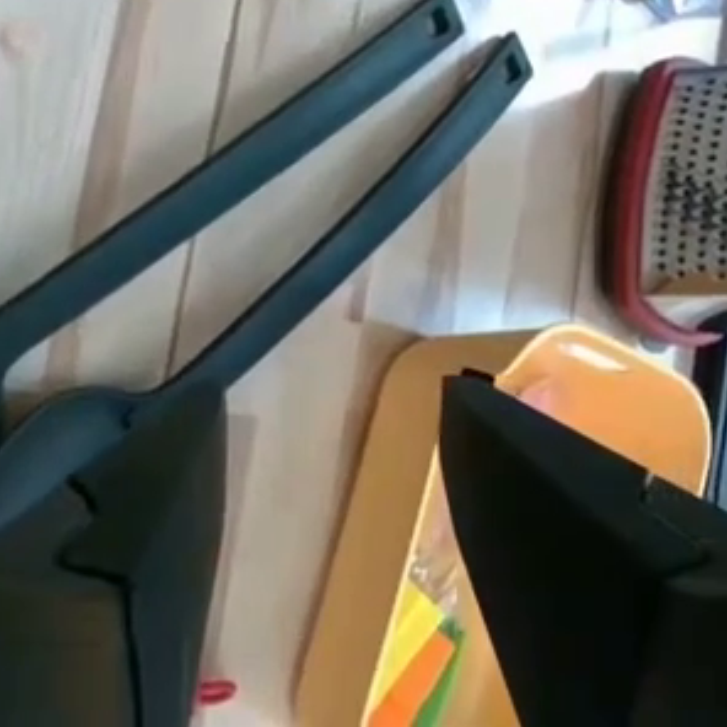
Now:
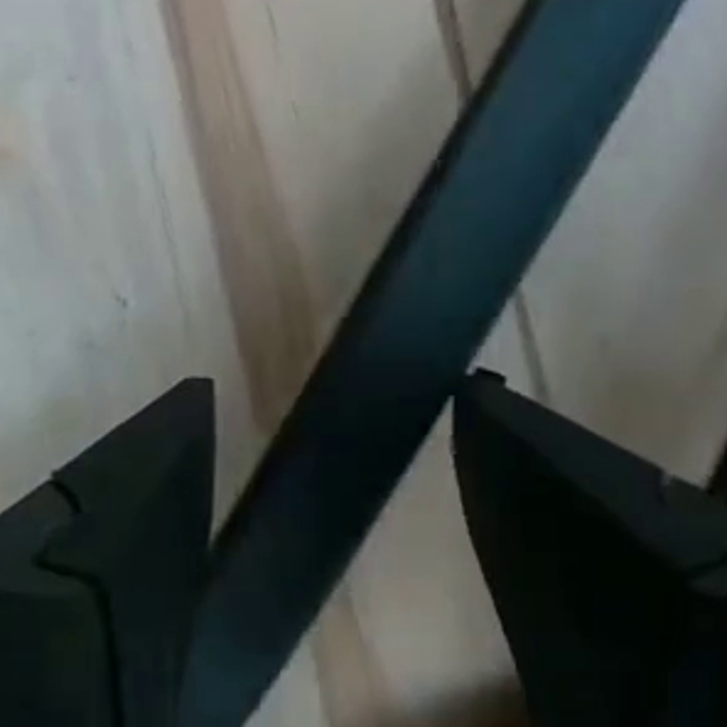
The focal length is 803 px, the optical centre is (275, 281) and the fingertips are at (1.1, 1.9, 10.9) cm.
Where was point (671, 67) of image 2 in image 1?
[290, 177]
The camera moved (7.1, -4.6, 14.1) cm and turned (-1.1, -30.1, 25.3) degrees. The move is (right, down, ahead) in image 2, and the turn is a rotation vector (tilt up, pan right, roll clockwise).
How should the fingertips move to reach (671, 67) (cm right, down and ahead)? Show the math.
In image 1: (290, 177)
Lens distortion: small, but the shift is too small to rely on once the turn is undone
Estimated depth ≈ 13.1 cm
Right of the camera = (x − centre x) × depth ÷ focal length = (671 − 275) × 13.1 ÷ 803 = 6.5 cm
Down from the camera = (y − centre y) × depth ÷ focal length = (67 − 281) × 13.1 ÷ 803 = -3.5 cm
Offset = (right, down, depth) − fingertips = (6.5, -3.5, 13.1) − (1.1, 1.9, 10.9) = (5.4, -5.4, 2.2) cm
Is that point where the fingertips would close? no
